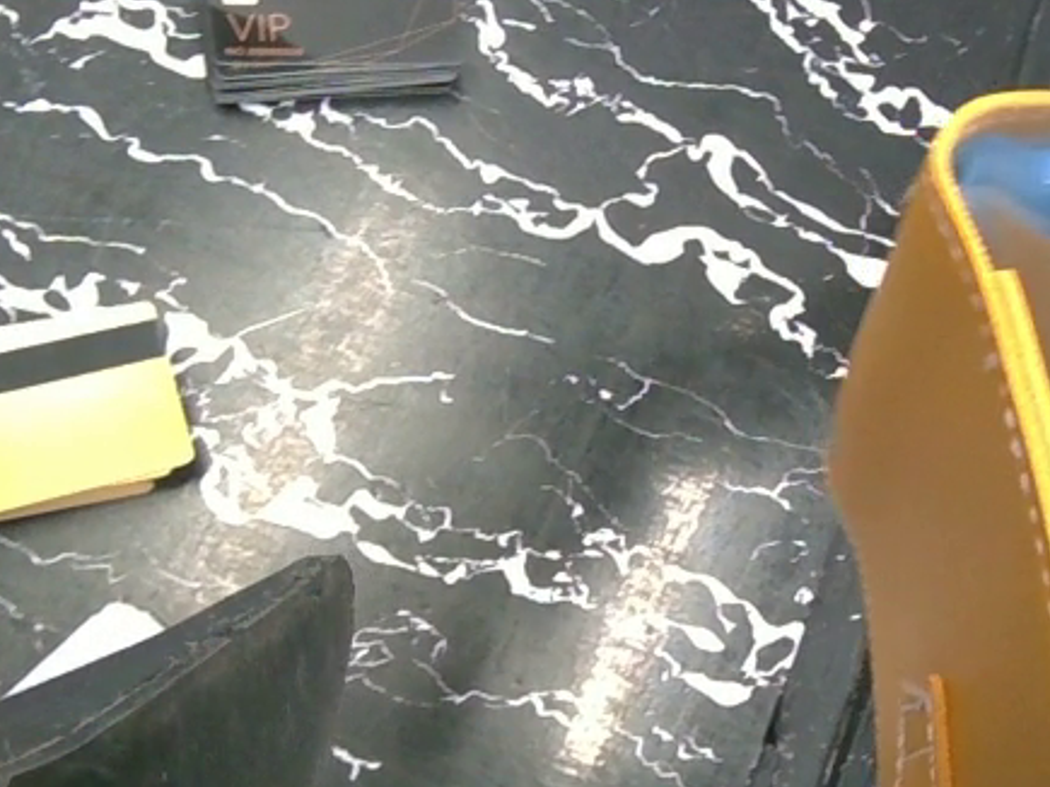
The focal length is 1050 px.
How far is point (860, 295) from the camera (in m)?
0.425
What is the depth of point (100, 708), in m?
0.088
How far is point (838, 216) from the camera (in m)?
0.429
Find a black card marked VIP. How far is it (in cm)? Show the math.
Pixel: (329, 25)
Endpoints: (203, 16), (454, 3)
Span in pixels = sqrt((454 - 203)^2 + (16 - 3)^2) = 251 px
Real span ≈ 8.6 cm
Depth = focal length * real span / span in pixels = 1050 * 8.6 / 251 = 36.0 cm
